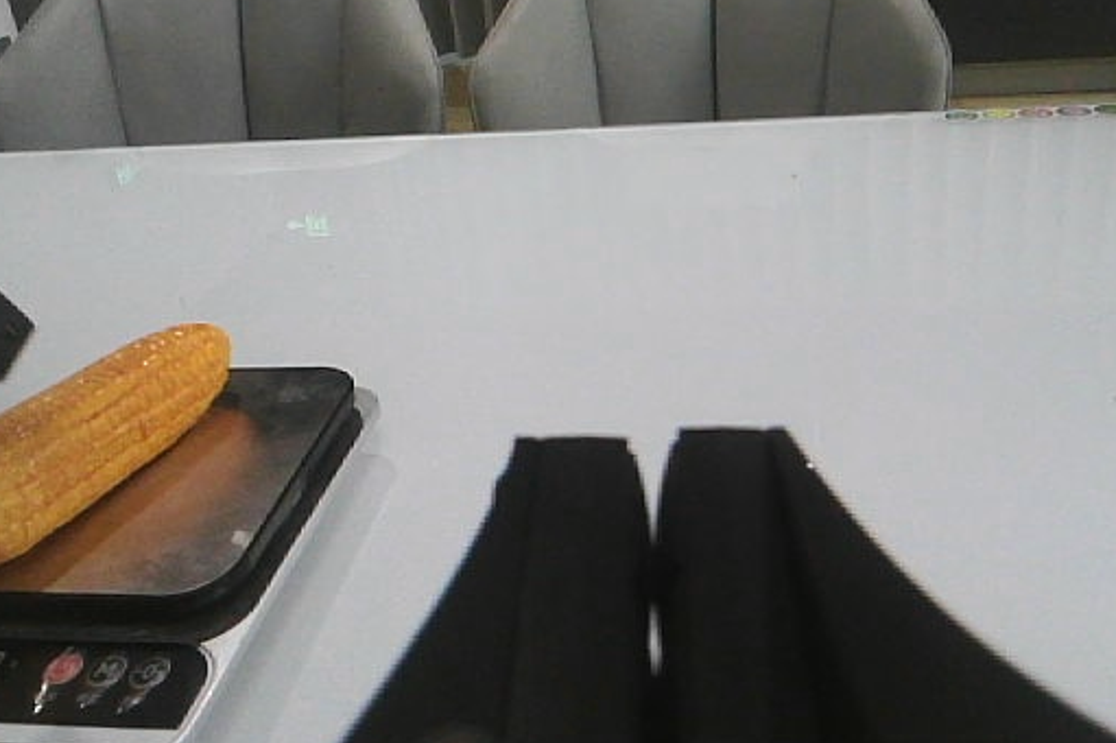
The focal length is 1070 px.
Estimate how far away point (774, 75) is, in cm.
113.2
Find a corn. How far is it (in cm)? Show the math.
Position in the image: (33, 464)
Edge pixels: (42, 391), (107, 490)
Apparent size = sqrt((107 - 42)^2 + (490 - 391)^2) = 118 px
Actual size: about 4.3 cm
Distance from the camera = focal length * actual size / apparent size = 1070 * 4.3 / 118 = 39.0 cm
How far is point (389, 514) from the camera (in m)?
0.43
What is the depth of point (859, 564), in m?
0.09
